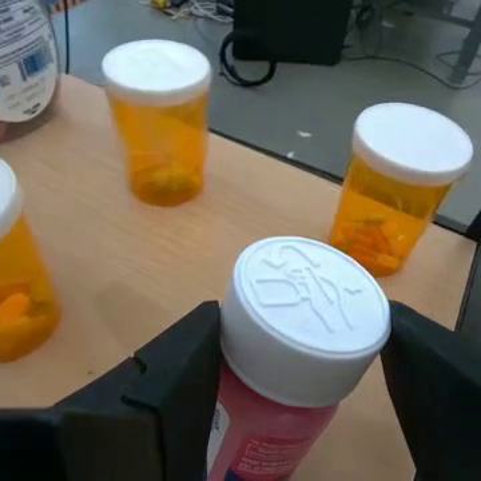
Left or right: which way does the orange bottles seen at (401, 166) travel to reach the white cap seen at (307, 301) in this shot?

left

To put the orange bottles seen at (401, 166) at the white cap seen at (307, 301), which way in the frame must it move? Answer with up or down.

down

Judging by depth from the camera, is the orange bottles seen at (401, 166) farther or closer than the white cap seen at (307, 301)?

farther

